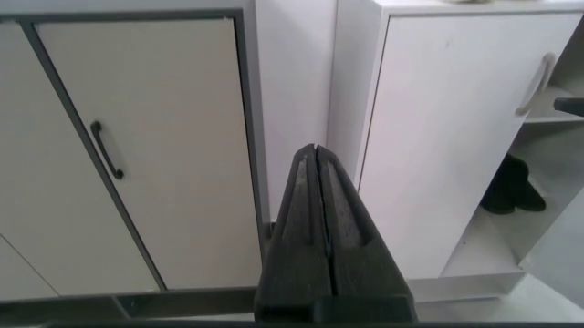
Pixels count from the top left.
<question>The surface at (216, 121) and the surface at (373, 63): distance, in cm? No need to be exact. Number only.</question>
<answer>24</answer>
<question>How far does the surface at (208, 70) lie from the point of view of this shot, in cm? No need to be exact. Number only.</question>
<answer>40</answer>
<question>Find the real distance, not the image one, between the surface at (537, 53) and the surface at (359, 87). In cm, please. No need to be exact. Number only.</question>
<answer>26</answer>
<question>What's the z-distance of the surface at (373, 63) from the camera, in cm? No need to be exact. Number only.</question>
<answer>42</answer>
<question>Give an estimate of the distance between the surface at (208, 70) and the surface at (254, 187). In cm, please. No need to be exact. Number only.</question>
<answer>22</answer>
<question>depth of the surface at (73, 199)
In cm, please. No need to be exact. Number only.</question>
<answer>54</answer>
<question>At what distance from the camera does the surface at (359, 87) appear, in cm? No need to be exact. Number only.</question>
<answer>50</answer>
